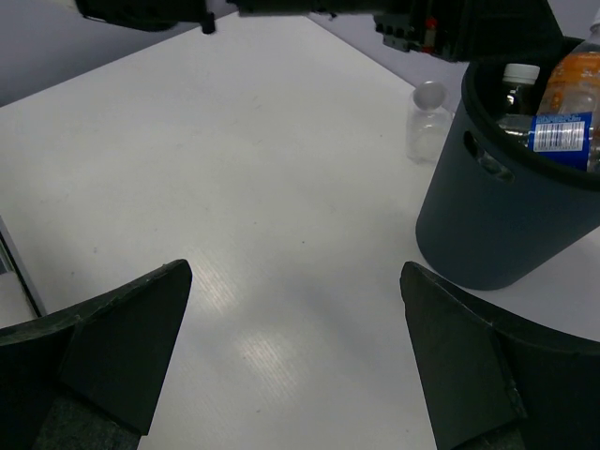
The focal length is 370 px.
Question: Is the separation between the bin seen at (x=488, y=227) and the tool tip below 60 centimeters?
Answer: yes

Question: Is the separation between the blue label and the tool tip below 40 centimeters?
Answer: yes

